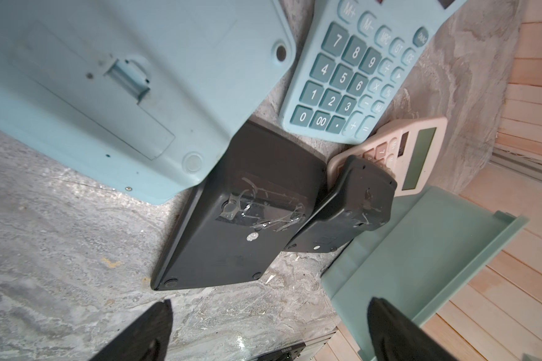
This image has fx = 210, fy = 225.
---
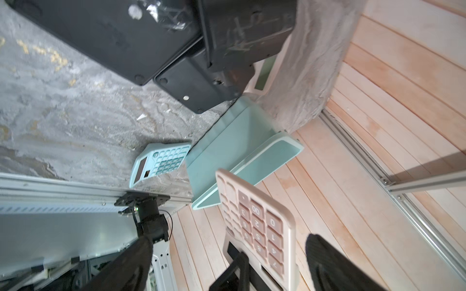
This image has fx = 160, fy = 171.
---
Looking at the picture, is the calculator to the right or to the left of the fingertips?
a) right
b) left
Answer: b) left
